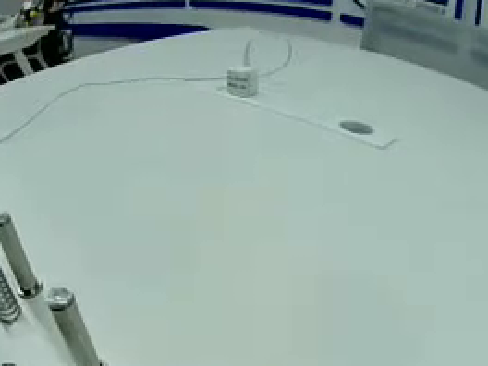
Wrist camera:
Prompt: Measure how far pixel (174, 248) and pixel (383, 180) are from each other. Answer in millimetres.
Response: 205

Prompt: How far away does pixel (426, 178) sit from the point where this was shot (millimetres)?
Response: 359

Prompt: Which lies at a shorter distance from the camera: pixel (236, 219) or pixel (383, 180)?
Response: pixel (236, 219)

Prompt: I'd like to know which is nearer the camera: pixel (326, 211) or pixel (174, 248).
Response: pixel (174, 248)

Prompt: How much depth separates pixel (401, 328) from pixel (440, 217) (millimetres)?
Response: 102

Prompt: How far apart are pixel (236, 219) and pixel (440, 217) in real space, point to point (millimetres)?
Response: 174

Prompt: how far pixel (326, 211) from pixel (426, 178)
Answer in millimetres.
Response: 136

